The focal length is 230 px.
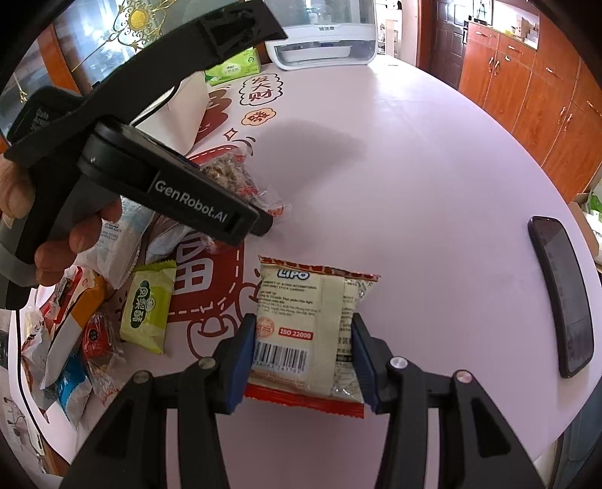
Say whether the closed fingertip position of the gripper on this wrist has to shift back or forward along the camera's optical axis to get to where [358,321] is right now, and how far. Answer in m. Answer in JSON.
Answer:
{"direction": "back", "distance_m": 0.022}

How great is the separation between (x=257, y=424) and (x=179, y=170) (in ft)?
0.46

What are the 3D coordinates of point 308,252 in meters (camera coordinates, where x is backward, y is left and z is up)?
(-0.160, -0.005, 0.005)

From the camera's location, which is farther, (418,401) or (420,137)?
(420,137)

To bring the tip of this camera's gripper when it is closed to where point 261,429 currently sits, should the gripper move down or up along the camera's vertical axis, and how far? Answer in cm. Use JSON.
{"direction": "down", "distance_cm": 6.4}

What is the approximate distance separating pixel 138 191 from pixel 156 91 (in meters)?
0.04

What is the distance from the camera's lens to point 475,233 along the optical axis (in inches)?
5.89

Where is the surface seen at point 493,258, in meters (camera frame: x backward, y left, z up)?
(-0.137, -0.153, 0.000)

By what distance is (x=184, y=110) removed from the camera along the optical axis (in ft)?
0.73

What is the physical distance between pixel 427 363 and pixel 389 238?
0.09m

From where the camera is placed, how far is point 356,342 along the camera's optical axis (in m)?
0.10

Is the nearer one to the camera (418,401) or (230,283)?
(418,401)

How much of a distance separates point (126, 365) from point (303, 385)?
14.8 centimetres

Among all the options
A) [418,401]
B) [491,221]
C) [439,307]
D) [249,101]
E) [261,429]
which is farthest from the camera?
[249,101]

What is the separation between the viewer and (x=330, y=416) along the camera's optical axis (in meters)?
0.11

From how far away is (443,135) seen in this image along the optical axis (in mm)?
218

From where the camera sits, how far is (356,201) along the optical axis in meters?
0.18

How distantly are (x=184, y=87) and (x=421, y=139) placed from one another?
0.31 m

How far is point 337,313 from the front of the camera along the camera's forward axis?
0.11 m

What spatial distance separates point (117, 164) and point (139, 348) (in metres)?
0.14

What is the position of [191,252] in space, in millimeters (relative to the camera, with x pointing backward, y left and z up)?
(-174, 91, 6)

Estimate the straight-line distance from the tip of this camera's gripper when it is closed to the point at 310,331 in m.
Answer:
0.02

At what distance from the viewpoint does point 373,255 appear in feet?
0.50

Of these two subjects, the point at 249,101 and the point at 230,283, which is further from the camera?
the point at 249,101

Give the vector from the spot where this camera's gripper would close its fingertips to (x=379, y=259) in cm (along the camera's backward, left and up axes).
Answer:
(-2.2, -5.2, 3.6)

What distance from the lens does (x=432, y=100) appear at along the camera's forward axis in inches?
10.67

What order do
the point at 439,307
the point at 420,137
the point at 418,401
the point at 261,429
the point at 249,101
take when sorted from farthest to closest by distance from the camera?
the point at 249,101, the point at 420,137, the point at 439,307, the point at 261,429, the point at 418,401
